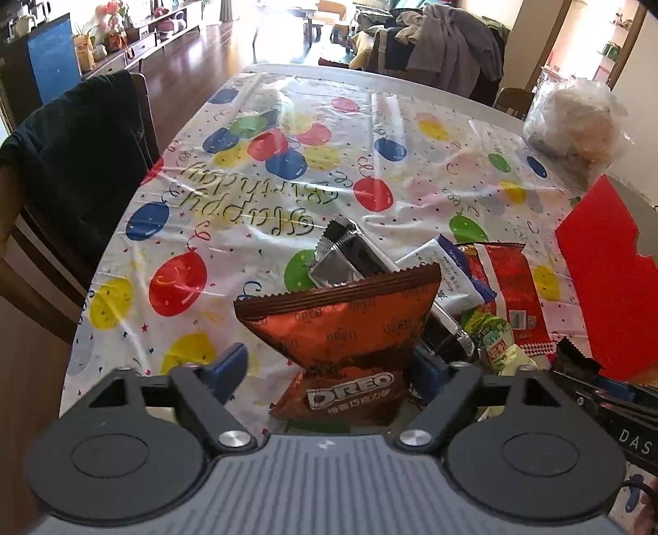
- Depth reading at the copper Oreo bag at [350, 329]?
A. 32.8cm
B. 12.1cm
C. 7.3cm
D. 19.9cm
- B
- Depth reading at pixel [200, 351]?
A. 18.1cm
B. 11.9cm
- A
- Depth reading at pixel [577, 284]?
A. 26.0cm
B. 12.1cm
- A
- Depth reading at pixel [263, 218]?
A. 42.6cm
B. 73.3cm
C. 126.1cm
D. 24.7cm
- D
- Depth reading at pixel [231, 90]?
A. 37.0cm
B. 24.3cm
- A
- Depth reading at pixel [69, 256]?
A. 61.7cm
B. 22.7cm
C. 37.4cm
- C
